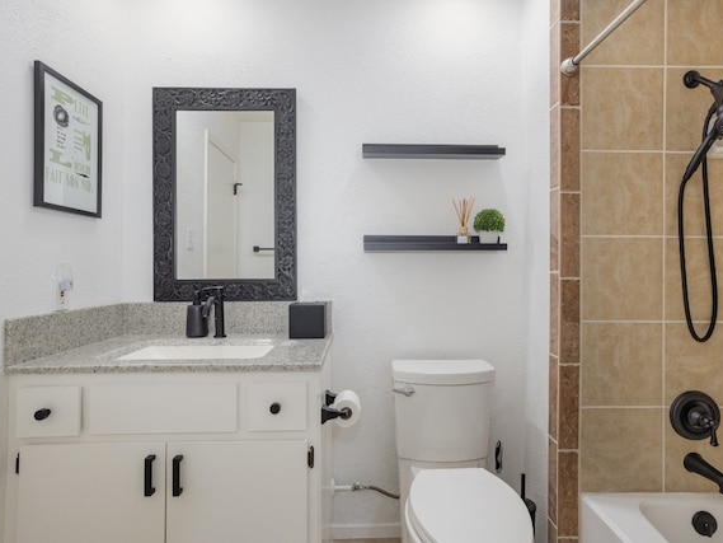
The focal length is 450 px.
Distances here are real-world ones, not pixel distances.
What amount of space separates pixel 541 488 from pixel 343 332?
3.26 feet

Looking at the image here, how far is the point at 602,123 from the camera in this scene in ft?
5.07

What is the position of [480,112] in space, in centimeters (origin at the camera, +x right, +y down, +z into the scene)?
(53, -70, 199)

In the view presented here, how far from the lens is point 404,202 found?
200 cm

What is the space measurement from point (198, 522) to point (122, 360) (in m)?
0.53

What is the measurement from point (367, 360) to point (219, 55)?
58.3 inches

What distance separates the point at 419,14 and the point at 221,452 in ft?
6.28

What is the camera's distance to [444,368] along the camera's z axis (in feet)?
5.87

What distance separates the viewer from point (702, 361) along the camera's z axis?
1528mm

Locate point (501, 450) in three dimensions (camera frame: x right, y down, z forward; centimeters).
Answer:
(62, 79, 197)

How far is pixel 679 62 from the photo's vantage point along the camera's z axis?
1527 mm

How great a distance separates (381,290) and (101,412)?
3.69 feet

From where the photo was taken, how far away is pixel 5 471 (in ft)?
4.42

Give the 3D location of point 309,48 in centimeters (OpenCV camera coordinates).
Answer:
(-23, -98, 200)

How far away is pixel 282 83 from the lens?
6.54ft

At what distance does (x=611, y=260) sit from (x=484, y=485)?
0.87m

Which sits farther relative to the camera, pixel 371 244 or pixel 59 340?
pixel 371 244

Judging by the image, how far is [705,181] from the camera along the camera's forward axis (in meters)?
1.49

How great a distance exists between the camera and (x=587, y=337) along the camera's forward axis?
1550mm

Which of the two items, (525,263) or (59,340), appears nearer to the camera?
(59,340)

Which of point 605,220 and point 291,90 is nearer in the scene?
point 605,220
